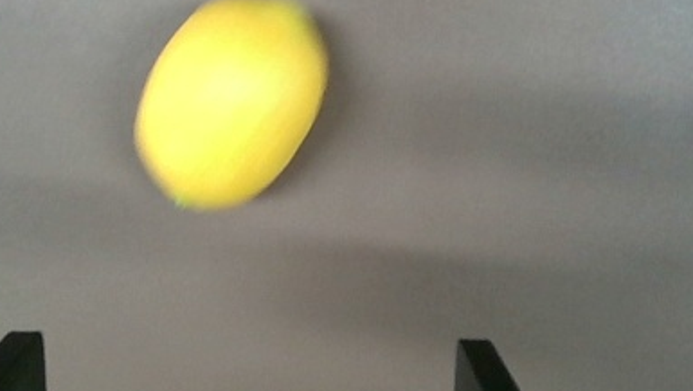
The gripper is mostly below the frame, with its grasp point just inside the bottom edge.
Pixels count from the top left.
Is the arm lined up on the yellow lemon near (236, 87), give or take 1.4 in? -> no
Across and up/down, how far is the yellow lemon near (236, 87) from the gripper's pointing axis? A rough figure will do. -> left 1 cm; up 6 cm
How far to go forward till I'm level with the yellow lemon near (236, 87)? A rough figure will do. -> around 8 cm
